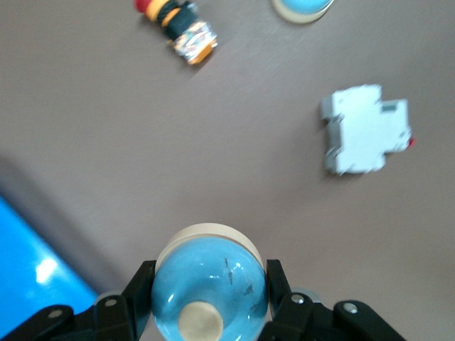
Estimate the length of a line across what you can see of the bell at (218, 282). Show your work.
Physical size ≈ 5.4 cm
Opposite edges: (153, 282), (266, 282)
Apparent size = 266 − 153 = 113 px
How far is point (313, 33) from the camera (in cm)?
27.8
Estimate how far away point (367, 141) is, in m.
0.254
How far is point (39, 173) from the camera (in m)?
0.295
